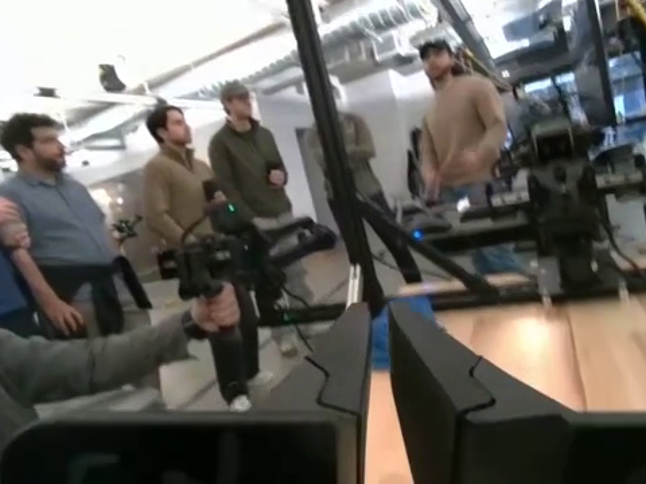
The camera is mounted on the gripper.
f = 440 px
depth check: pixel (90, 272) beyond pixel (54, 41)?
no
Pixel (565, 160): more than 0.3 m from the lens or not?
yes
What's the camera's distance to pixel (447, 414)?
0.06 m
